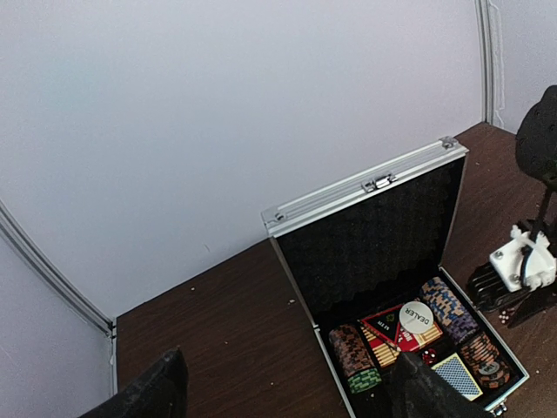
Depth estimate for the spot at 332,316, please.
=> 374 mm.
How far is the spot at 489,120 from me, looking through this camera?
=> 742 mm.
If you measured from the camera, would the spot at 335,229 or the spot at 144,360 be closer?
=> The spot at 335,229.
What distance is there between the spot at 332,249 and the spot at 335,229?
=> 29 mm.
